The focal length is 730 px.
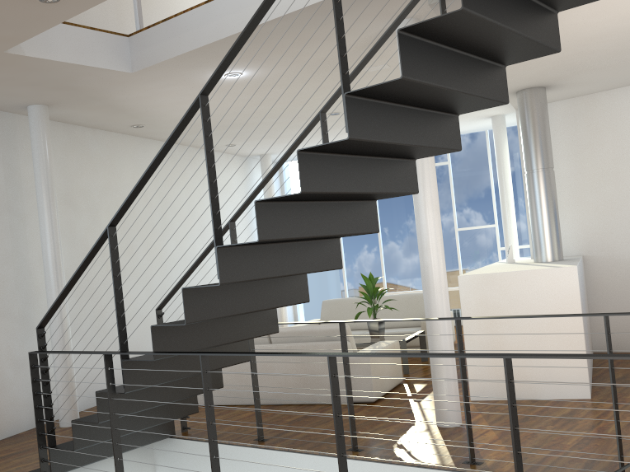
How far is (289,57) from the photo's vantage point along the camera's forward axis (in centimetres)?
487

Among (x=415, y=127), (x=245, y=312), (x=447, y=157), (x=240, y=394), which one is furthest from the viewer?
(x=447, y=157)

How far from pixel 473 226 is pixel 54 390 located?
5.60 metres

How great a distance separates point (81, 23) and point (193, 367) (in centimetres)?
389

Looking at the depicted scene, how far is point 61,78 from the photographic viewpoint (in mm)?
4754

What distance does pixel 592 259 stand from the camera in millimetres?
6374

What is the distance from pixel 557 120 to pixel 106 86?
12.6ft

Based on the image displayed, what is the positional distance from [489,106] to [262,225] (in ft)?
3.80

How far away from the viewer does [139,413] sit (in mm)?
4211

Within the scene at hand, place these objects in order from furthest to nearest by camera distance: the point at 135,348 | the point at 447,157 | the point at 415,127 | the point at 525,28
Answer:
1. the point at 447,157
2. the point at 135,348
3. the point at 415,127
4. the point at 525,28

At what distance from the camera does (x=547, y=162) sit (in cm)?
575

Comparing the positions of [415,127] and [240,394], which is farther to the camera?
[240,394]

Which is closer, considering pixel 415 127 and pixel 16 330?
pixel 415 127

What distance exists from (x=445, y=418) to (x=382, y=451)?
0.57 meters

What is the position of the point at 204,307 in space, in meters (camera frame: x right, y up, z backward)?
(-0.51, -0.33, -3.38)

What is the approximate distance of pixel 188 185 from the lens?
25.8ft

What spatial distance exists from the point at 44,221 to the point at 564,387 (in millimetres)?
3801

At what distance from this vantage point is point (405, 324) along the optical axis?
770cm

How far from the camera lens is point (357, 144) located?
285 cm

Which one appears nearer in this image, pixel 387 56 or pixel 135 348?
pixel 387 56

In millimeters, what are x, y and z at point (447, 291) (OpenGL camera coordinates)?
(777, -326, -4329)

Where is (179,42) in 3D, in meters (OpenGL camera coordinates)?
(-0.84, 1.20, -4.53)

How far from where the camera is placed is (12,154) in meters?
5.50
